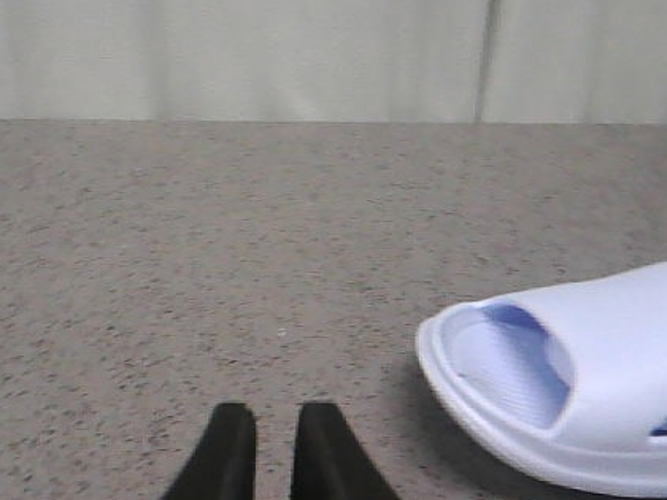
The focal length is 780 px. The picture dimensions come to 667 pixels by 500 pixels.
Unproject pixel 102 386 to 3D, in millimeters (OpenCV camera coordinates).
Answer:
(-97, 57, 324)

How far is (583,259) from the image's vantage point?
1.519ft

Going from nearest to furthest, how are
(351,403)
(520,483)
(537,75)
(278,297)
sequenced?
(520,483), (351,403), (278,297), (537,75)

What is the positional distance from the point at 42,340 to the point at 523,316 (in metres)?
0.21

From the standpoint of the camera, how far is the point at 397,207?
495mm

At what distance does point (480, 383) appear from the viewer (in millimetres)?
290

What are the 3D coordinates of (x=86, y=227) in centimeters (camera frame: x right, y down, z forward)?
(-13.9, -1.3, 43.4)

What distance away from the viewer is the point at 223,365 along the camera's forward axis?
0.34 meters

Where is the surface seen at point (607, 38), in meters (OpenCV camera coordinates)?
(0.212, -0.164, 0.626)

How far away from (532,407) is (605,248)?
21.3 centimetres

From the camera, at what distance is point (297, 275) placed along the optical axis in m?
0.41

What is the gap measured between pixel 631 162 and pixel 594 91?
8.2cm

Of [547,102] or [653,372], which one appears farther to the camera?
[547,102]

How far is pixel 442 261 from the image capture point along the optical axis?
44.4 cm

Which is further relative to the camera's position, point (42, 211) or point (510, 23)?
point (510, 23)

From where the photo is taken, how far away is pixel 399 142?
0.59 m

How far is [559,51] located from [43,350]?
455 millimetres

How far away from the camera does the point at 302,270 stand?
0.42m

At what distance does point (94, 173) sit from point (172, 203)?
0.210ft

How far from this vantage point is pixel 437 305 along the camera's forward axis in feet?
1.33

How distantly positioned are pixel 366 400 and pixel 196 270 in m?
0.12

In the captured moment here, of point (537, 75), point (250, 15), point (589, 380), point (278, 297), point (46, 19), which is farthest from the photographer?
point (537, 75)

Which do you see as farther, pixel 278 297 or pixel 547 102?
pixel 547 102
